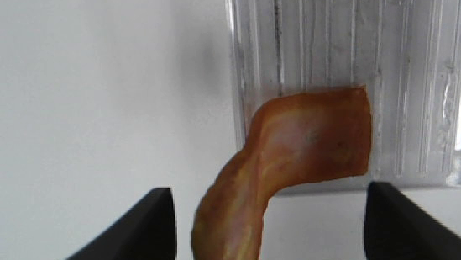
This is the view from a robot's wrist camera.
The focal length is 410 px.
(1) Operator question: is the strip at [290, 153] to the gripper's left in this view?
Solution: nope
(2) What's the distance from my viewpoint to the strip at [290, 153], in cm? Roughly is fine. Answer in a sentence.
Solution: The strip at [290, 153] sits about 19 cm away.
